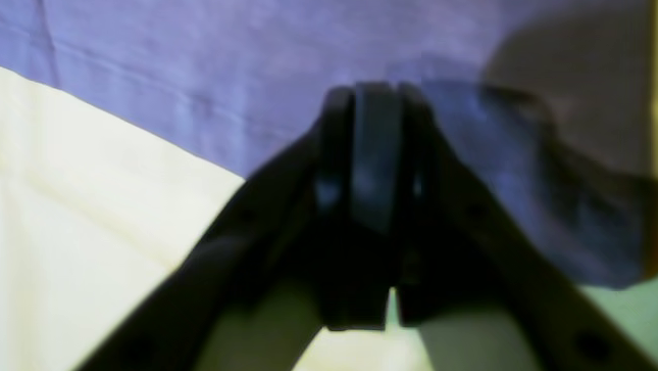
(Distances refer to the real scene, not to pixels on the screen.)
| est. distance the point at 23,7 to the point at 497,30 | 18 cm. |
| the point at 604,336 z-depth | 6 cm. |
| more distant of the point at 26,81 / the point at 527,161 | The point at 26,81. |
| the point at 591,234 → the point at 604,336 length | 6 cm. |
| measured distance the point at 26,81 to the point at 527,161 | 19 cm. |
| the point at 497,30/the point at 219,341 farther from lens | The point at 497,30. |
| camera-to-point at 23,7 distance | 21 cm. |
